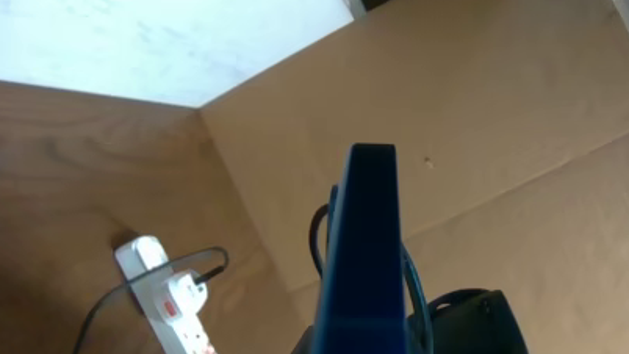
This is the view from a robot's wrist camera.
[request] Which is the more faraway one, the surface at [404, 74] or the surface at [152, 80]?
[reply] surface at [404, 74]
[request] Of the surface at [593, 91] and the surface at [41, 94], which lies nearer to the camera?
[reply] surface at [41, 94]
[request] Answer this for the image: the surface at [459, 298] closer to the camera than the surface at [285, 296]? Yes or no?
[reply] Yes
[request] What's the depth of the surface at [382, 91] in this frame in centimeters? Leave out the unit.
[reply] 92
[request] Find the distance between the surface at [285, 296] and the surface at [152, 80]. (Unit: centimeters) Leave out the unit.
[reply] 47
